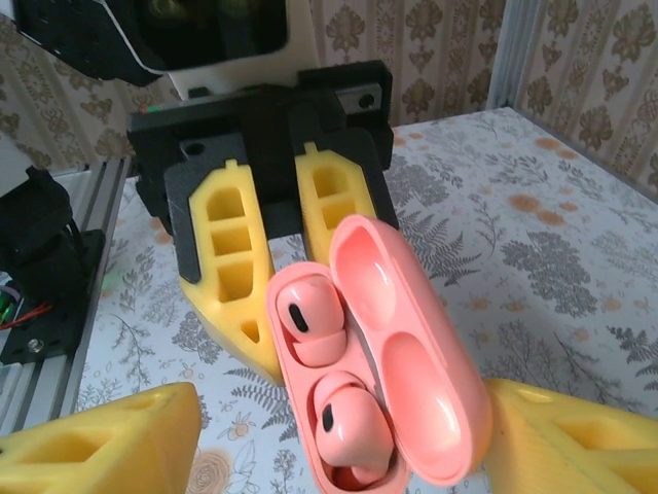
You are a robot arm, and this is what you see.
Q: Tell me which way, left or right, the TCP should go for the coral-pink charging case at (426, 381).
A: right
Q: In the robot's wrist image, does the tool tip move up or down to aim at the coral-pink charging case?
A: up
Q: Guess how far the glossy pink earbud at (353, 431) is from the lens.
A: about 3.0 inches
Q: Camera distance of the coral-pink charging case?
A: about 3.2 inches
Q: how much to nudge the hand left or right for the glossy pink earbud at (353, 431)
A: right by 0.1 inches
